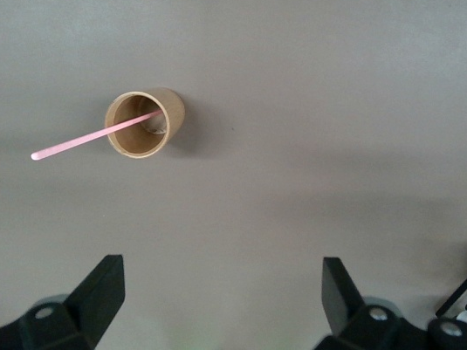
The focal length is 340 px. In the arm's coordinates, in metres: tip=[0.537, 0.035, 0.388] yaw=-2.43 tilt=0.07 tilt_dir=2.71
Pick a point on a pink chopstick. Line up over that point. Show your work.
Pink chopstick: pixel (50, 151)
Going straight down, the gripper lands at: (232, 135)
Offset right in the picture ≈ -0.173 m
Offset up in the picture ≈ 0.023 m, after correcting for the viewing angle (in raw pixels, the point is below the landing spot)
Picture right, in the arm's axes = (cos(yaw), sin(yaw)) = (cos(-2.43), sin(-2.43)) = (-0.757, -0.653)
Picture up, in the arm's axes = (-sin(yaw), cos(yaw)) = (0.653, -0.757)
Move = offset right × picture right + offset up × picture up = -0.173 × (-0.757, -0.653) + 0.023 × (0.653, -0.757) = (0.146, 0.096) m
Goal = tip + move = (0.537, 0.035) + (0.146, 0.096) = (0.683, 0.131) m
Distance to move = √(0.146² + 0.096²) = 0.175 m
Lined up before the move (within 0.02 m)? 0.175 ≥ 0.02, so no
